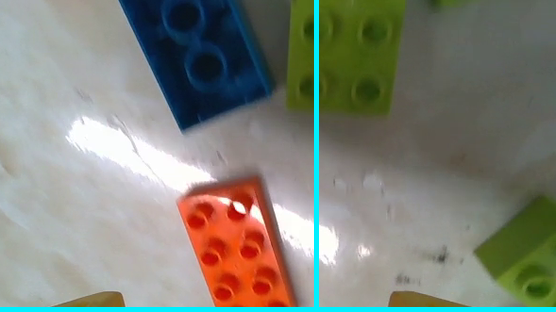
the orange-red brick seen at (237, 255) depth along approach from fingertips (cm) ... 4.7
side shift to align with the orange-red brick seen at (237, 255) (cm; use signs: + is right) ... -0.7
